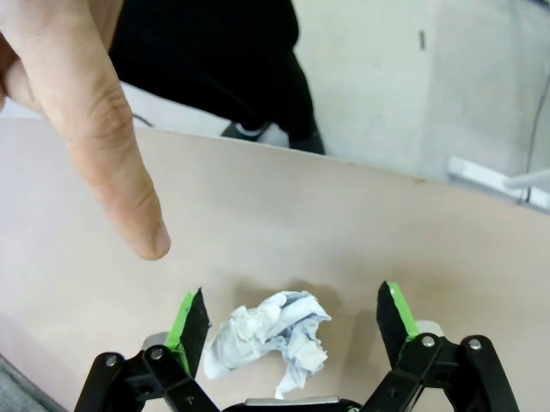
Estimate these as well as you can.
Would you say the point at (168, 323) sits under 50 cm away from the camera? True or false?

true

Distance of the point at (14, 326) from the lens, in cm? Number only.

23.1

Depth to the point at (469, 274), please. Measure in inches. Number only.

5.8

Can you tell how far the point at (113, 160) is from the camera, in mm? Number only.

77

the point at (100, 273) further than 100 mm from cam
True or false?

true

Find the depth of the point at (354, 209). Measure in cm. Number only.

16.2

